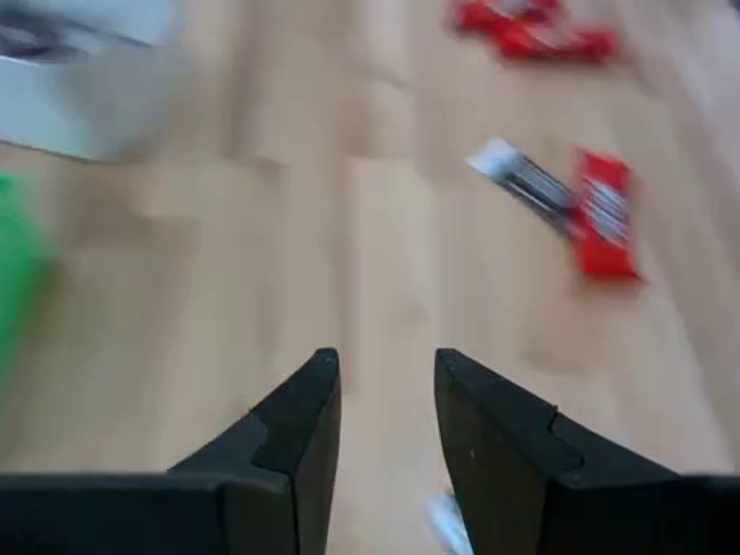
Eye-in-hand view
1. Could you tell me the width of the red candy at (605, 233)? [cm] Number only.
3.1
